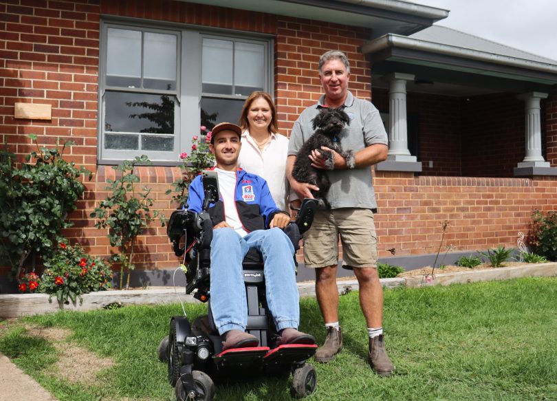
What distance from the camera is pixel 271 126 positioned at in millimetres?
3715

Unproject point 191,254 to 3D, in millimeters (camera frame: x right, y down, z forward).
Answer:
(-510, 318, 3049)

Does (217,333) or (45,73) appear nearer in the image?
(217,333)

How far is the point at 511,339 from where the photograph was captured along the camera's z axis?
4.05m

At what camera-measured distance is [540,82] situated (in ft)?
30.0

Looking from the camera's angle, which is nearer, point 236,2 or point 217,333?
point 217,333

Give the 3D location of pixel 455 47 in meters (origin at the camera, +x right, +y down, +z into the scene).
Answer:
(2.55, -2.21, 7.50)

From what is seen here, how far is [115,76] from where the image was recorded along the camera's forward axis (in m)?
6.15

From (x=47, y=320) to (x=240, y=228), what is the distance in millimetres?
2374

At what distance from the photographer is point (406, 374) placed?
3.31 meters

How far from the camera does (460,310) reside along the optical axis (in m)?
5.02

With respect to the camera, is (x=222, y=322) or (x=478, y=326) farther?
(x=478, y=326)

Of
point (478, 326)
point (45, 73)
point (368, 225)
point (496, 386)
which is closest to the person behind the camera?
point (496, 386)

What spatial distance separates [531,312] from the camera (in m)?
4.95

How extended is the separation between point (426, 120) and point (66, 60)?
7.46 m

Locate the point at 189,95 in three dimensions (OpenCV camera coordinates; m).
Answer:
(-1.09, -1.29, 6.39)

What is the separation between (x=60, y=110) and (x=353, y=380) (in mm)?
4355

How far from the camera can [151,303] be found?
5.32m

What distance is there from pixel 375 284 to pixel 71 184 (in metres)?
3.46

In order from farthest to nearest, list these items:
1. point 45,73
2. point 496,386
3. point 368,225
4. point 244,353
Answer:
point 45,73
point 368,225
point 496,386
point 244,353

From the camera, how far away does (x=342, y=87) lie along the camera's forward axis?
3.64m

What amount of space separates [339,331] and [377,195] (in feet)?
12.1

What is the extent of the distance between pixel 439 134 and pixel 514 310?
661cm
